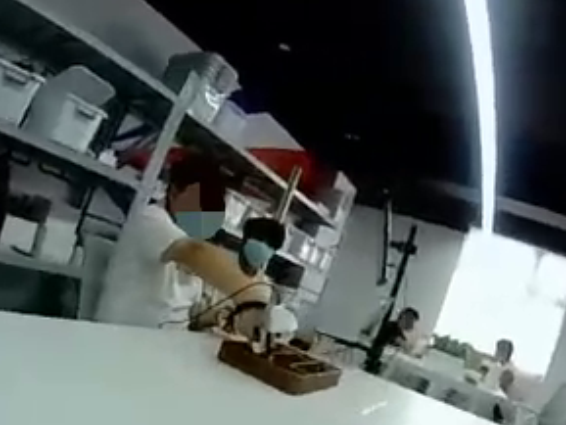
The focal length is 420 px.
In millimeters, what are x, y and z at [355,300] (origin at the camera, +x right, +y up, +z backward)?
(965, -1157, -5377)

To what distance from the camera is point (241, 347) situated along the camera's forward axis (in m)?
1.037

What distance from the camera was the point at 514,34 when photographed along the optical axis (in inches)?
86.43

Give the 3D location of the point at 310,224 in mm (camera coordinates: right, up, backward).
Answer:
(321, -136, -4900)

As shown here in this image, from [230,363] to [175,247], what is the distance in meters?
0.404

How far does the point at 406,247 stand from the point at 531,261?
432.8 centimetres

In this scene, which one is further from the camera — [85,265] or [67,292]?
[67,292]

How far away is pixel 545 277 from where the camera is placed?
4.976 meters

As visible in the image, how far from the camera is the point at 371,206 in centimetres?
587.1

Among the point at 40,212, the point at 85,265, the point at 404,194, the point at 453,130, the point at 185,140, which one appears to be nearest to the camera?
the point at 85,265

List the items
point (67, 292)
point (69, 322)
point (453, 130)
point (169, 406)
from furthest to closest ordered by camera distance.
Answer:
1. point (453, 130)
2. point (67, 292)
3. point (69, 322)
4. point (169, 406)

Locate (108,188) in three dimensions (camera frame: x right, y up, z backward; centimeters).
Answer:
(-118.5, 20.1, -268.2)

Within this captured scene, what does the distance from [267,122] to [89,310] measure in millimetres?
3318

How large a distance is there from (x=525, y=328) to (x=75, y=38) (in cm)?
581.2

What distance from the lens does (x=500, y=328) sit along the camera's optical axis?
4965 millimetres

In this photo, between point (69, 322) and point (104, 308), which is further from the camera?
point (104, 308)

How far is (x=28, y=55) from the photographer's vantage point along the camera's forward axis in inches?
76.49

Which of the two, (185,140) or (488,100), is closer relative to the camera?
(488,100)

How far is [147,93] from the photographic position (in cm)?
233.3

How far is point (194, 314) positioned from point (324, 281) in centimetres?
367.4

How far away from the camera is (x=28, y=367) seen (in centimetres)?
51.8

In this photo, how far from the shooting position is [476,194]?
4.717 metres

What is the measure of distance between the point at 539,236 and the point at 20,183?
19.425 ft
